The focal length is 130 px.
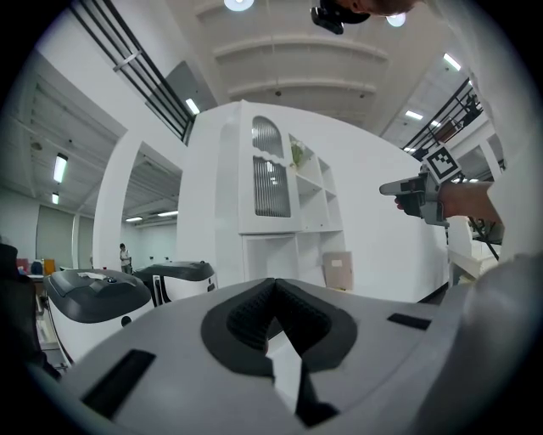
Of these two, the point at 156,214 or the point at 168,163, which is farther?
the point at 156,214

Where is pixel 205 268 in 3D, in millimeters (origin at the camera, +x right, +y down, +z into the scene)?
(-604, 481, 1024)

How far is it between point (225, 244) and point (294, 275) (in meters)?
0.343

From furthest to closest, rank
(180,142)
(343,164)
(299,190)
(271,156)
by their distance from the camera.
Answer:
(180,142), (343,164), (299,190), (271,156)

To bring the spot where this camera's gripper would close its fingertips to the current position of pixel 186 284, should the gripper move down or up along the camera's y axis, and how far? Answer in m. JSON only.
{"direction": "down", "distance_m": 0.470}

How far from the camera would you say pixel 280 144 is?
0.610 m

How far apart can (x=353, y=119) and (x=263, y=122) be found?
6.129 metres

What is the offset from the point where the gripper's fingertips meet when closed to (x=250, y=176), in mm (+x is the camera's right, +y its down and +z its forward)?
(-90, -195, 340)

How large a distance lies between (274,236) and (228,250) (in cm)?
18.0

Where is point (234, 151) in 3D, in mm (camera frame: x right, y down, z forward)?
(-150, -248, 459)

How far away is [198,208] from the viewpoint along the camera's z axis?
1469 mm

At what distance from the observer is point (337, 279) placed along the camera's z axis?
3.153 feet

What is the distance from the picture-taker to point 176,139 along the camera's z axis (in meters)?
1.491

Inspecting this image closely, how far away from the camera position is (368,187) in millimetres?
1156

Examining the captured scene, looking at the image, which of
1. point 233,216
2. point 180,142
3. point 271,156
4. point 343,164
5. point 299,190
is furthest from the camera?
point 180,142

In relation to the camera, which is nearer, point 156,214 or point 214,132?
point 214,132

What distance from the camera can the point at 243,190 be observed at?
419 mm

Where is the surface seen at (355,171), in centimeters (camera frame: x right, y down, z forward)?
(90.6, -48.4, 122.7)

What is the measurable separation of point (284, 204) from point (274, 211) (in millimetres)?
71

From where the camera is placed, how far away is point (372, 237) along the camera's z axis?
102.0cm

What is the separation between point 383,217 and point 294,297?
4.791 feet

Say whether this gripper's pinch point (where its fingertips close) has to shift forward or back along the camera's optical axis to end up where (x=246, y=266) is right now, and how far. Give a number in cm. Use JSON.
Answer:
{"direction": "forward", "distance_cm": 28.2}

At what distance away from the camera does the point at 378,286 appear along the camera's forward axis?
899mm

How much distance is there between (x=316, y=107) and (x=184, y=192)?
17.317 feet

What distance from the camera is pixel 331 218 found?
3.671 ft

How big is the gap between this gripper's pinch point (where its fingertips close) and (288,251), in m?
0.512
